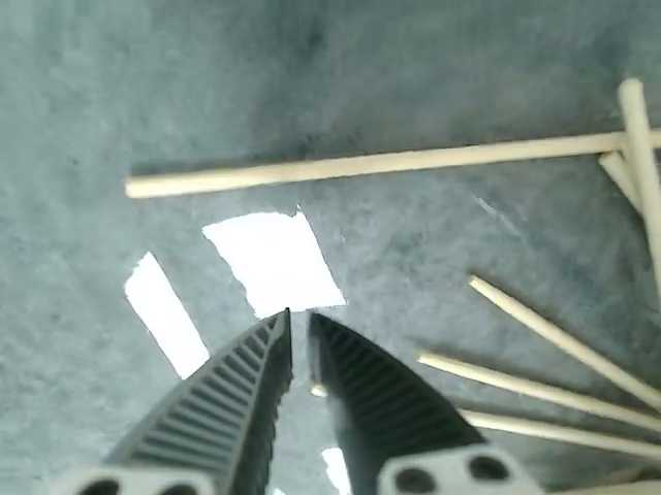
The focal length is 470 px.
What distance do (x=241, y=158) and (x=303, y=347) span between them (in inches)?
3.08

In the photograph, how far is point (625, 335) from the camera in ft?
0.612

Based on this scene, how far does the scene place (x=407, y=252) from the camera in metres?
0.168

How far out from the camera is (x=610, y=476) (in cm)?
22.1

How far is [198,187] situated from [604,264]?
0.483ft

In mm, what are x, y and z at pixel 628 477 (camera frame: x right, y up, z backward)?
(143, -110, -222)

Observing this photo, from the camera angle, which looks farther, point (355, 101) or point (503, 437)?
point (503, 437)

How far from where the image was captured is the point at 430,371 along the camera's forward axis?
0.192 metres

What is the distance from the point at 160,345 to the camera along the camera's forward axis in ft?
0.597

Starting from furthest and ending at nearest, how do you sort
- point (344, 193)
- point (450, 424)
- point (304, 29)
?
point (344, 193)
point (304, 29)
point (450, 424)

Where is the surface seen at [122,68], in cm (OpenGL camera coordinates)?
(-6.1, 5.3, -13.9)

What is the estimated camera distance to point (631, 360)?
19.2 cm

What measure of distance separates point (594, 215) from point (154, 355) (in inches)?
6.74

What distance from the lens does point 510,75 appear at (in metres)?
0.143

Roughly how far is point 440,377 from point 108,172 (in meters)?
0.147

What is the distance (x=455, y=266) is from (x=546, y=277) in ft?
0.115

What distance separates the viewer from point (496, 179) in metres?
0.157

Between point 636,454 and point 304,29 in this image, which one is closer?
point 304,29

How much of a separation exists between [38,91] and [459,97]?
0.128 metres

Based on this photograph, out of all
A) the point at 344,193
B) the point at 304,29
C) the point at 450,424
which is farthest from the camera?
the point at 344,193

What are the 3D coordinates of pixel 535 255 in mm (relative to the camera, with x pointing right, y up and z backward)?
(75, -3, -170)

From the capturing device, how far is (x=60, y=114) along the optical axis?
5.69 inches

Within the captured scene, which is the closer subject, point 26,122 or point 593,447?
point 26,122
